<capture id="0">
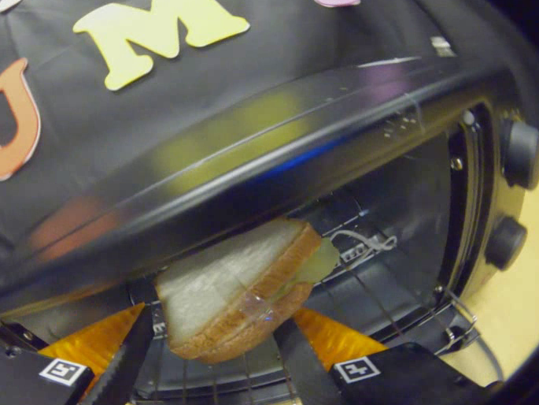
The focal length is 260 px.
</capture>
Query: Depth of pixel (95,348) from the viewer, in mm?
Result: approximately 76 millimetres
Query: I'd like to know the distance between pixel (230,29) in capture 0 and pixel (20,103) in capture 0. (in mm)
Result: approximately 534 millimetres
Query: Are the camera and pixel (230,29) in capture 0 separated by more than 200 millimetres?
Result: yes
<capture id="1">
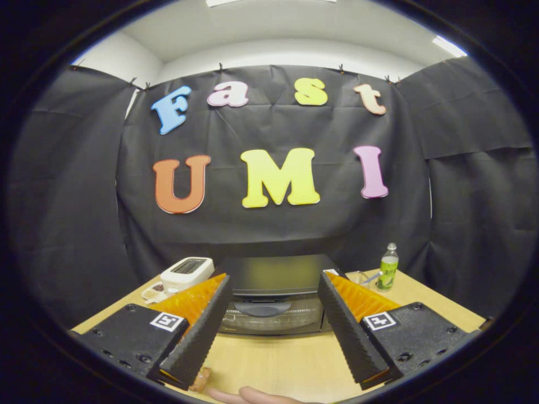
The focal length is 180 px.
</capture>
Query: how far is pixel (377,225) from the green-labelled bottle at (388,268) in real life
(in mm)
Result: approximately 387 millimetres
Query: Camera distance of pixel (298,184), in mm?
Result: approximately 816 millimetres
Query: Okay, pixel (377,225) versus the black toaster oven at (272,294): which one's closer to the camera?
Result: the black toaster oven at (272,294)
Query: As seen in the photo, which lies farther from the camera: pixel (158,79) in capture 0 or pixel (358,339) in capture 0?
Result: pixel (158,79) in capture 0
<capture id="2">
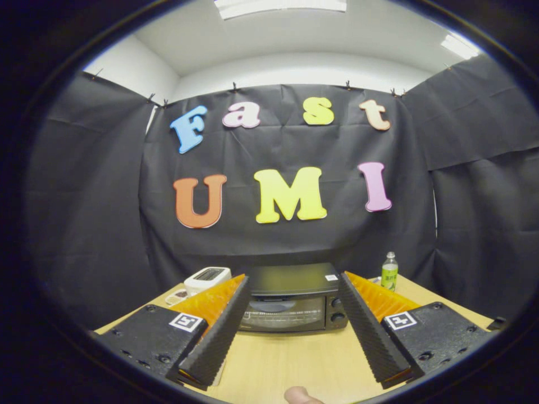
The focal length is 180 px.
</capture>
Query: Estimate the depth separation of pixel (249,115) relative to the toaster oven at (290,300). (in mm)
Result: approximately 677 millimetres
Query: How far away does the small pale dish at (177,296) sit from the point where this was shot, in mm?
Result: approximately 639 millimetres
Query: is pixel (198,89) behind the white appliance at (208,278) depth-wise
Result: yes
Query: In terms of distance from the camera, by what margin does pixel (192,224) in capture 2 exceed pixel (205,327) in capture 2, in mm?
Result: approximately 843 millimetres
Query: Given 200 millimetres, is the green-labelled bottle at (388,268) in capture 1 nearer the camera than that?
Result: no
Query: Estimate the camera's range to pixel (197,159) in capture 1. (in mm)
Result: approximately 831 millimetres
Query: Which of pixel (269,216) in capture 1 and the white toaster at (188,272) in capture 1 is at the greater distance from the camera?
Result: pixel (269,216) in capture 1
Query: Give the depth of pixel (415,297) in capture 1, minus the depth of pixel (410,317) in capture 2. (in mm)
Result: 309 millimetres
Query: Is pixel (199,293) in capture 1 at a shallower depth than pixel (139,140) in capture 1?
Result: yes
